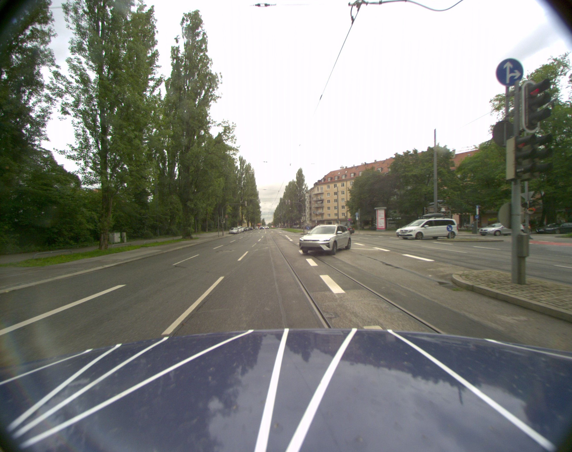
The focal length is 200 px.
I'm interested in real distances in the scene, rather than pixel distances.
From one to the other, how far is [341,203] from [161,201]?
60041mm

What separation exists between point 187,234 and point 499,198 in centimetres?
4675

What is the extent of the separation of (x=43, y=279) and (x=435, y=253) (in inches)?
647

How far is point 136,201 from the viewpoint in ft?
83.3

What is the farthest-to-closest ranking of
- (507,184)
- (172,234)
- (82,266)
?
1. (172,234)
2. (82,266)
3. (507,184)

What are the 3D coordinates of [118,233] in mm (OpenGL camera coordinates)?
(-17363, -555, -20646)

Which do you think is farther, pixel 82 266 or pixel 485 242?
pixel 485 242

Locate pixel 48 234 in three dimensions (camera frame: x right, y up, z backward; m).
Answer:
(-18.08, -0.51, -15.22)

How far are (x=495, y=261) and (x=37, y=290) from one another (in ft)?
52.7

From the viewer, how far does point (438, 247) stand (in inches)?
490

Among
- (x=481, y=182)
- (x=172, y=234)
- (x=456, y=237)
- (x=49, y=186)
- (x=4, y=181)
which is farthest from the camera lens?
(x=481, y=182)

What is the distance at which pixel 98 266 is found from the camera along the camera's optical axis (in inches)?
377

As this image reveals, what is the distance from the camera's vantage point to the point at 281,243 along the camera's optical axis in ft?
57.2

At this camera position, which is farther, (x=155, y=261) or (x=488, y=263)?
(x=155, y=261)

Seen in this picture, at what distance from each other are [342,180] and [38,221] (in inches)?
2906

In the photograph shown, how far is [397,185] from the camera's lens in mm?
37854

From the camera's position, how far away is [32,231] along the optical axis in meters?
14.0

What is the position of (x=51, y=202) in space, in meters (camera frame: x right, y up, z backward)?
(-16.10, 1.76, -13.72)

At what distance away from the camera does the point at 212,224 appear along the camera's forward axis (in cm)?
5200

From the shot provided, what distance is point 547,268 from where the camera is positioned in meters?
6.54

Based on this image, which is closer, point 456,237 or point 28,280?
point 28,280

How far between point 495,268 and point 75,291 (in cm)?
1321

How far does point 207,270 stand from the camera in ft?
25.5
